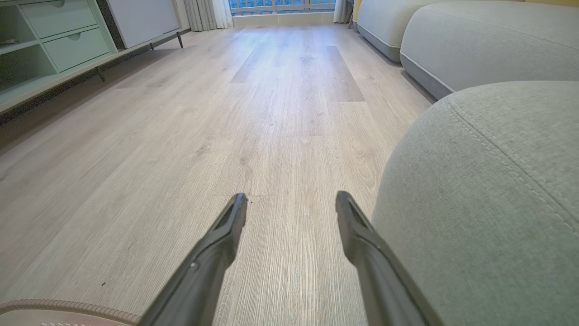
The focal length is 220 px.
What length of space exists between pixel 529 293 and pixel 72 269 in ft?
2.39

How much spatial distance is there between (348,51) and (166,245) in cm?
187.9

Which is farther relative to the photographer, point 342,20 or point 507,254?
point 342,20

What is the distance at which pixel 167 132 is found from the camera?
935 mm

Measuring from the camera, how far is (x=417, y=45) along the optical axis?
110.7 cm

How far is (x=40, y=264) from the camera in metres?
0.49

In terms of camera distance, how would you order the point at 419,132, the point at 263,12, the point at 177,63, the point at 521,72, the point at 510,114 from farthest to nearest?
the point at 263,12
the point at 177,63
the point at 521,72
the point at 419,132
the point at 510,114

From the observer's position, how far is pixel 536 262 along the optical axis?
0.408ft

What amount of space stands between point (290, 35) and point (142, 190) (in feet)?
8.01

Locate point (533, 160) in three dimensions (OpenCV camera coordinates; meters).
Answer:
(0.175, -0.002, 0.156)

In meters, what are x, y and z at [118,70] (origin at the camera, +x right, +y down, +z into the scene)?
(-1.375, -0.755, 1.781)

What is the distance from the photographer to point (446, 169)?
0.693 ft

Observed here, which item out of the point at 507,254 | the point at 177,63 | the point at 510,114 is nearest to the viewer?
the point at 507,254

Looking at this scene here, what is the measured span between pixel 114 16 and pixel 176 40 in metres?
1.42

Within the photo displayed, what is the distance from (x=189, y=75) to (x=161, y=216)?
1262 mm

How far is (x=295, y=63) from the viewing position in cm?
166.1

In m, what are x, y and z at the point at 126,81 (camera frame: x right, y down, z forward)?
(-1.115, -0.570, 1.528)

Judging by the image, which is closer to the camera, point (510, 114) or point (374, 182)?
point (510, 114)

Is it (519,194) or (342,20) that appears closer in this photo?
(519,194)

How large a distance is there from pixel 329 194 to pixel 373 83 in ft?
2.92

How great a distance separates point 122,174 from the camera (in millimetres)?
731

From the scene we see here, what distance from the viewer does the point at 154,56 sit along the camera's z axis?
2.08 meters

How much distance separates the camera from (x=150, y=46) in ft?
7.58
